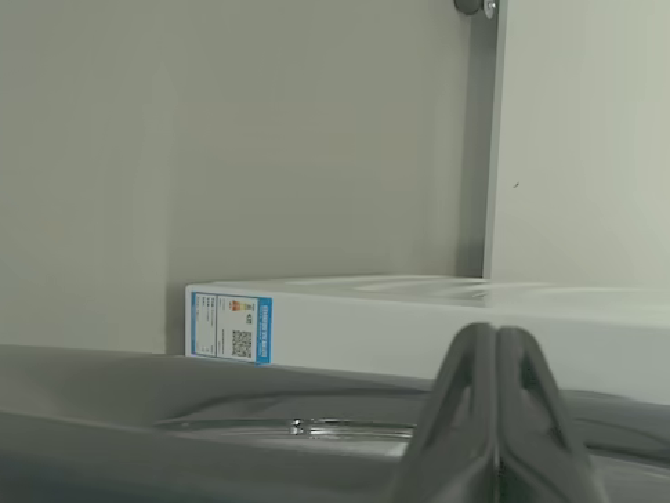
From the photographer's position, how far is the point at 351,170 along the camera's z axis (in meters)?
0.92

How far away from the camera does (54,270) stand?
0.62 metres

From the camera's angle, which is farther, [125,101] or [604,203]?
[604,203]

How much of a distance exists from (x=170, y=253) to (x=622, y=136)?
645mm

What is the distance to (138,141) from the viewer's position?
26.44 inches

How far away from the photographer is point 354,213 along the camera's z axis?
93.0 centimetres

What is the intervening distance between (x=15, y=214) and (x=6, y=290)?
0.06 metres

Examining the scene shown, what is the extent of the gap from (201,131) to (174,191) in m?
0.07

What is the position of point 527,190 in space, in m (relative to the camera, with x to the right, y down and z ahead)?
(0.299, -0.099, 1.030)

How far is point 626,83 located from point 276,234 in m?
0.56

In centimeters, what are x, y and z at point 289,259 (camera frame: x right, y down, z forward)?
(-4.9, 0.9, 83.9)

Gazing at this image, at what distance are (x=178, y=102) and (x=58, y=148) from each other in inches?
5.06

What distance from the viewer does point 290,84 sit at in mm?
822

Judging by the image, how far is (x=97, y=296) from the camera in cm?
64.8

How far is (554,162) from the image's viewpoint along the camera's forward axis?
39.56 inches

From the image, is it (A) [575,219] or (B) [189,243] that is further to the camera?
(A) [575,219]

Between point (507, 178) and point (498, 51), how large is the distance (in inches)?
8.72

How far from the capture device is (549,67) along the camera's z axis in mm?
1019

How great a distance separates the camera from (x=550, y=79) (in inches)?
40.00

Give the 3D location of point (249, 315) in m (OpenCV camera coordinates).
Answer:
(-0.074, 0.059, 0.653)
